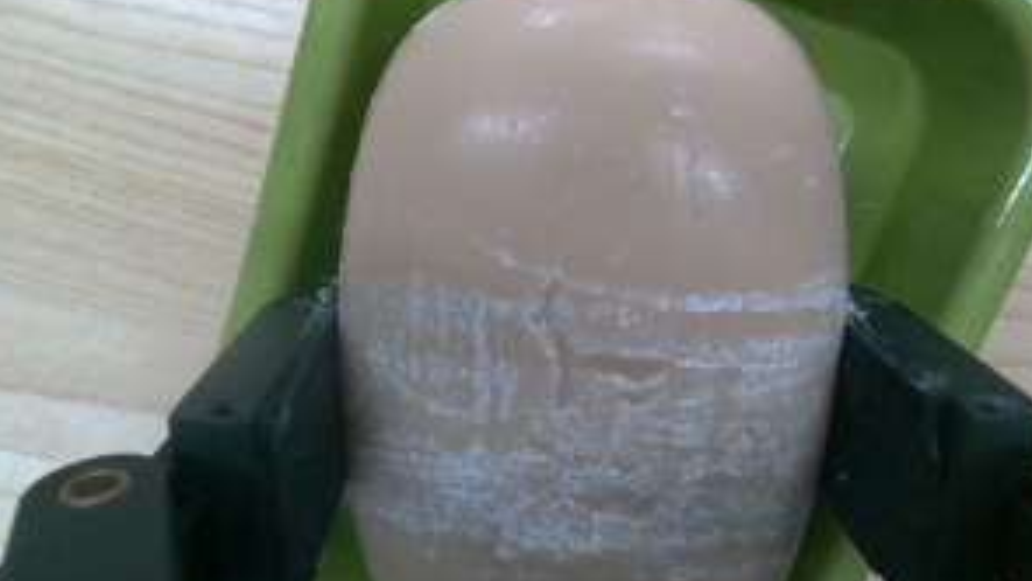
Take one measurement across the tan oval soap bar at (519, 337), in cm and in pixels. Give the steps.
Actual span ≈ 5.3 cm
Endpoints: (344, 337), (837, 337)
Span in the image = 837 - 344 = 493 px
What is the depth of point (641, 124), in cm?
7.0
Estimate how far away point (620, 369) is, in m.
0.07
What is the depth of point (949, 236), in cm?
10.3
